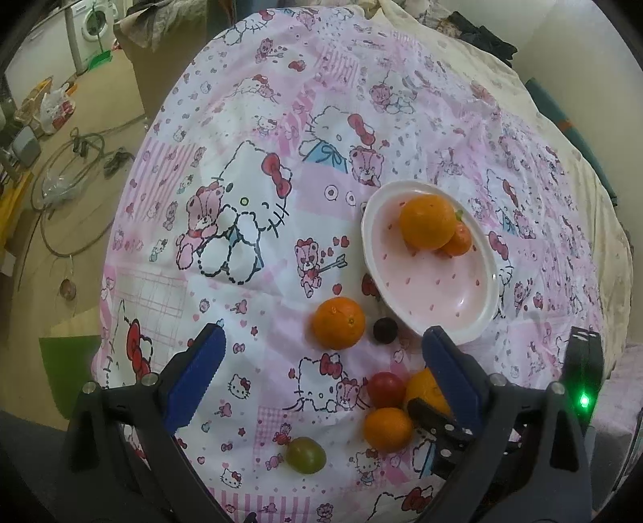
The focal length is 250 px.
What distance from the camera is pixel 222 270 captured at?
181 millimetres

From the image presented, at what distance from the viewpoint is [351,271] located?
228mm

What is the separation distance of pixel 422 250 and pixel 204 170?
0.251m

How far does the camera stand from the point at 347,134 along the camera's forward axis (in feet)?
0.948

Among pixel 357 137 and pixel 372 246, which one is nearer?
pixel 372 246

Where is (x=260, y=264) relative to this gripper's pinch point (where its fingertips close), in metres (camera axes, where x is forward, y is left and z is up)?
(0.061, 0.049, 0.030)

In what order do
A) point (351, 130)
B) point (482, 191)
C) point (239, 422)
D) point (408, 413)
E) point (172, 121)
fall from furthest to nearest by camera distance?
point (482, 191) → point (351, 130) → point (172, 121) → point (408, 413) → point (239, 422)

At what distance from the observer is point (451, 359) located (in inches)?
3.17

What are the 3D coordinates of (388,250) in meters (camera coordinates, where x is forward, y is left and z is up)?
(0.256, -0.069, 0.008)

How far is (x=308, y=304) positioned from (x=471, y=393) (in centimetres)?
15.7

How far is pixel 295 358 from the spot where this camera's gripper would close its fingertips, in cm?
7.4

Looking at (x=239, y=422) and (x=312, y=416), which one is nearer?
(x=239, y=422)

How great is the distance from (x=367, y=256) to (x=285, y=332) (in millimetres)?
95

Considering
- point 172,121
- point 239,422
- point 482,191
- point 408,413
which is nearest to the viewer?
point 239,422

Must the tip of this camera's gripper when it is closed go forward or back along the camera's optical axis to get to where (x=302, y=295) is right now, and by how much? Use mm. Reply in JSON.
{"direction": "forward", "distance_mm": 77}

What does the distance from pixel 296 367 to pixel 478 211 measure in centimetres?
33.1

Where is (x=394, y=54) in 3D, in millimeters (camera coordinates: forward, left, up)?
(393, -158, 451)

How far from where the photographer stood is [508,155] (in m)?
0.384

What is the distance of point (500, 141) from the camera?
393mm

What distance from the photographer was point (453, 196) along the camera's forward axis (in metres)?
0.317

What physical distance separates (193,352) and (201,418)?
0.106 metres

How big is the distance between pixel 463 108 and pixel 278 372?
0.589 m

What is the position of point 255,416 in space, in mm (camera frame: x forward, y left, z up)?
(154, 51, -118)

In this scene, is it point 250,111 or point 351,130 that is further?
point 351,130

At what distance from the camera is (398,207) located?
27.3 cm

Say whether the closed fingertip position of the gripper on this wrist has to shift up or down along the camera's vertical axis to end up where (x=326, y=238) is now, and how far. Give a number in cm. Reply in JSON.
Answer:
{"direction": "up", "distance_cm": 5.3}

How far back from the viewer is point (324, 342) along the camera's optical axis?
0.616 ft
